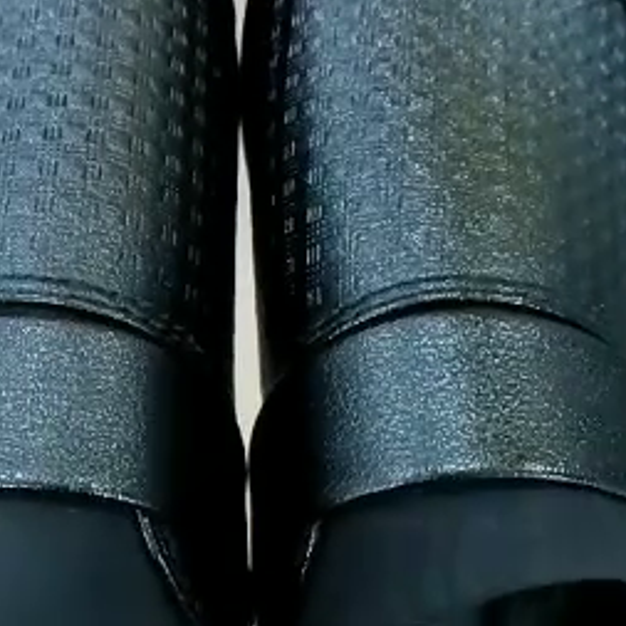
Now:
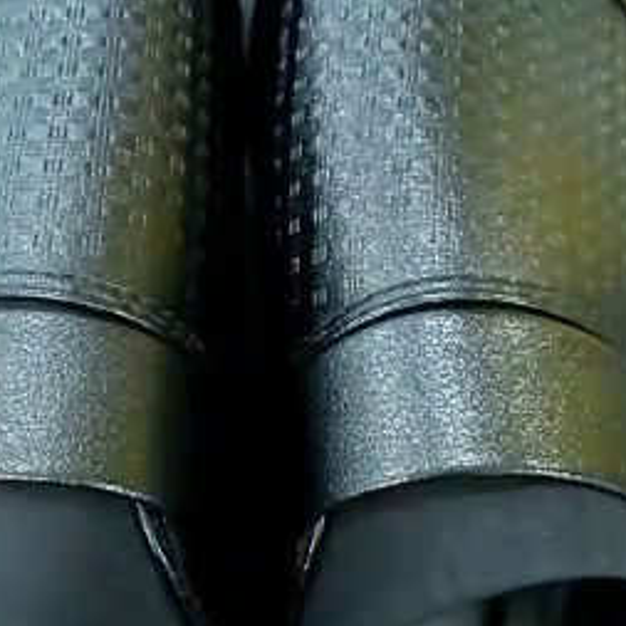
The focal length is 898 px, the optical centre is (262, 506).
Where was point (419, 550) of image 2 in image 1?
moved
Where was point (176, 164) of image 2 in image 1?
moved
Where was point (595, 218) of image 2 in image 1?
moved
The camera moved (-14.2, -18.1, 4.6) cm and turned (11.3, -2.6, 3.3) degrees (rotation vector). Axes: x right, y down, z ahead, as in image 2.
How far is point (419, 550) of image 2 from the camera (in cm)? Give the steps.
Match in image 1: it moved, so can't triangulate
Depth ~ 10.5 cm
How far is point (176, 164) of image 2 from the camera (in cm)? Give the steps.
Match in image 1: it moved, so can't triangulate
Depth ~ 12.0 cm
